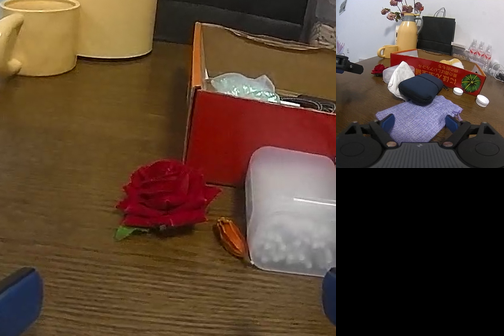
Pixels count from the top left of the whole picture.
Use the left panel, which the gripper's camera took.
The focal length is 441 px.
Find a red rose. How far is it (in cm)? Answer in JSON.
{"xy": [166, 192], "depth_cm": 25.3}
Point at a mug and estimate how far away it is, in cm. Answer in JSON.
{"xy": [36, 36], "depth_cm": 44.3}
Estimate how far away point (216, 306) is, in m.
0.221
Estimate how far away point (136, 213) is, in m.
0.254
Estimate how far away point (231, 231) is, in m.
0.262
